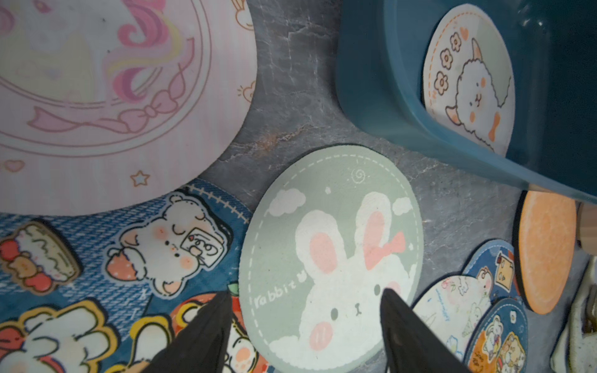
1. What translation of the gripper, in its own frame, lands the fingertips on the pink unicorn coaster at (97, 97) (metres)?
left 0.106 m, up 0.077 m and forward 0.054 m
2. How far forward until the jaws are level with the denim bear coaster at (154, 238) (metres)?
roughly 0.033 m
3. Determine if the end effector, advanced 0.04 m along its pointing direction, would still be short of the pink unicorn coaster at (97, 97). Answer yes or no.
yes
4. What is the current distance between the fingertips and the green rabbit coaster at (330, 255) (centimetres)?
roughly 7.7 cm
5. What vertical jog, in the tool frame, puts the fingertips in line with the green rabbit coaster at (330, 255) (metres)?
down 0.036 m
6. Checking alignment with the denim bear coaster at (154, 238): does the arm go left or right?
left
